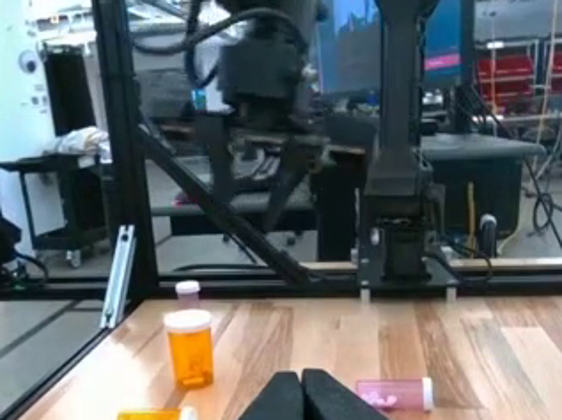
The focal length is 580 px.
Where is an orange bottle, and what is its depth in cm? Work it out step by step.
Location: (188, 321)
Endpoints: (186, 310), (194, 387)
Span in pixels = √((194 − 186)² + (387 − 310)²) = 77 px
Real span ≈ 7.6 cm
Distance = focal length × real span ÷ span in pixels = 580 × 7.6 ÷ 77 = 57.2 cm
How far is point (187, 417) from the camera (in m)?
0.46
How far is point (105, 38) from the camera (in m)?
0.72
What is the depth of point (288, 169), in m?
0.46
